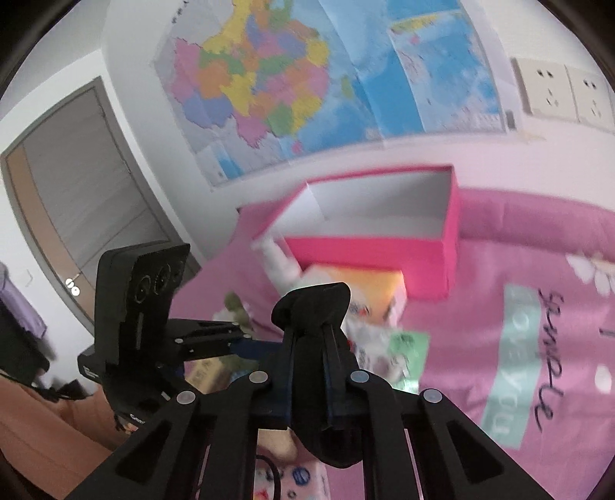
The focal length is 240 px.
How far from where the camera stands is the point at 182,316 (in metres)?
0.46

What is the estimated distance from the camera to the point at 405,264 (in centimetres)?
23.5

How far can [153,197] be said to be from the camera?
1.23 m

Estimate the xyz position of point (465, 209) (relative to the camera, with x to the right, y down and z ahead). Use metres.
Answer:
(0.245, -0.097, 0.304)

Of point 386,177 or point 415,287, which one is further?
point 386,177

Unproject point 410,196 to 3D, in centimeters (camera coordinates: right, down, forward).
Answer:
(16.7, -12.3, 35.1)

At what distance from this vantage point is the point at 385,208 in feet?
1.31

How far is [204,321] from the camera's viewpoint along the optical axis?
191 millimetres

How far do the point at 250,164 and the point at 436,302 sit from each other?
580 millimetres

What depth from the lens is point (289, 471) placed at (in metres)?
0.14

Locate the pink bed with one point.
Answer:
(538,239)

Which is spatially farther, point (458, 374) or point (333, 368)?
point (458, 374)

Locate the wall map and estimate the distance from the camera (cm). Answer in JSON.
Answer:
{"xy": [269, 89], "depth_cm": 38.5}

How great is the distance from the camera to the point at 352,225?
438mm

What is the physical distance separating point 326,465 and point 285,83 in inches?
22.81

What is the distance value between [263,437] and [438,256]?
0.23m

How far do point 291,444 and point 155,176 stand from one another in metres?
1.59

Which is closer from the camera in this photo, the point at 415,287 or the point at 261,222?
the point at 415,287

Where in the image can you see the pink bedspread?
(538, 269)

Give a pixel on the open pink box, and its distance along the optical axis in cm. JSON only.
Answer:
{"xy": [369, 250], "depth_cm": 25.0}

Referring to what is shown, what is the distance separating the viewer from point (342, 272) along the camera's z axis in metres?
0.28
